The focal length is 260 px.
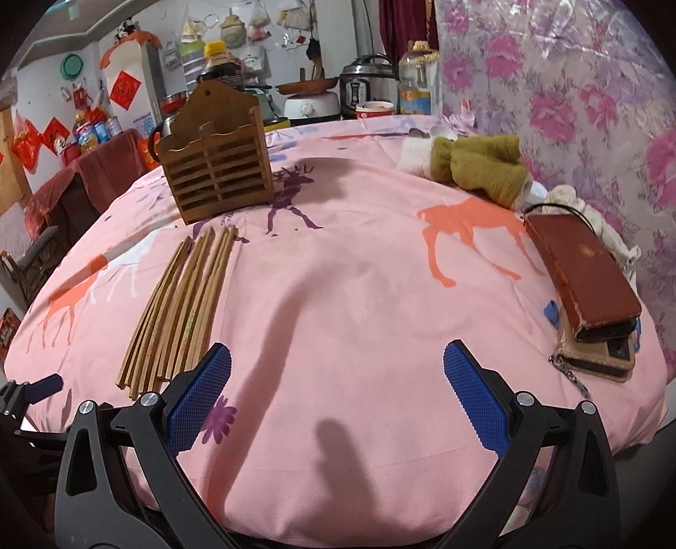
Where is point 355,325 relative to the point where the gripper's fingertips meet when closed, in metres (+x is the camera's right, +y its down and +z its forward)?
(0.011, 0.003, 0.053)

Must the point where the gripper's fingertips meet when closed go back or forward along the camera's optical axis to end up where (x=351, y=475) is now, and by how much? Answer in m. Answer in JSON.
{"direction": "back", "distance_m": 0.024}

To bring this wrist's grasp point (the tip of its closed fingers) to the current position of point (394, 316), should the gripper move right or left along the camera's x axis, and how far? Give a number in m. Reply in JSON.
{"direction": "right", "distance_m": 0.040}

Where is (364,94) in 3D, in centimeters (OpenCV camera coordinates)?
(9.7, -64.5, 79.2)

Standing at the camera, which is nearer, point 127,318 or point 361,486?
point 361,486

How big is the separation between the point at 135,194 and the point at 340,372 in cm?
72.5

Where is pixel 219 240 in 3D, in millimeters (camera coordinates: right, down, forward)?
(-141, -35, 284)

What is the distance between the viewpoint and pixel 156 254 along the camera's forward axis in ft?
0.944

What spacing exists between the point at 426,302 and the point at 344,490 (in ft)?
0.470

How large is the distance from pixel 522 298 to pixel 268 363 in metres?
0.201

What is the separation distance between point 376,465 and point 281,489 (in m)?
0.053

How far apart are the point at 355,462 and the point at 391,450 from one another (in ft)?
0.068

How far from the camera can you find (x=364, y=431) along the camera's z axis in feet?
0.411

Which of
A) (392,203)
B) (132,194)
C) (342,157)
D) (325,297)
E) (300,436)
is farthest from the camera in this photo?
(132,194)

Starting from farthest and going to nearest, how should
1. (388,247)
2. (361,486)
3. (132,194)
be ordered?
(132,194) > (388,247) > (361,486)

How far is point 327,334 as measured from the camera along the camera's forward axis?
179 mm

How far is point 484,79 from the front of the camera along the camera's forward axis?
0.405m

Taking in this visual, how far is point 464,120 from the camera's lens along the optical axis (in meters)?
0.560

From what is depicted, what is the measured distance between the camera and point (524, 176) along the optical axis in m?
0.239

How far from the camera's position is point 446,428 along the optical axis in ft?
0.387

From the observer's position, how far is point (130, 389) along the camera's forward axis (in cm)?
14.5

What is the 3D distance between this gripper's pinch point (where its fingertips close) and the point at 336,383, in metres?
0.040

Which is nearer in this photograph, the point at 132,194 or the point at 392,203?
the point at 392,203

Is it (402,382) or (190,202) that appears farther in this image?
(190,202)

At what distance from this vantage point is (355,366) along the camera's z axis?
0.158 metres

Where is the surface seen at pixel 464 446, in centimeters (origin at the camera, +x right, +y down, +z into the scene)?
(7.0, 9.8, 10.7)

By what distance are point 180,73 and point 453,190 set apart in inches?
111.48
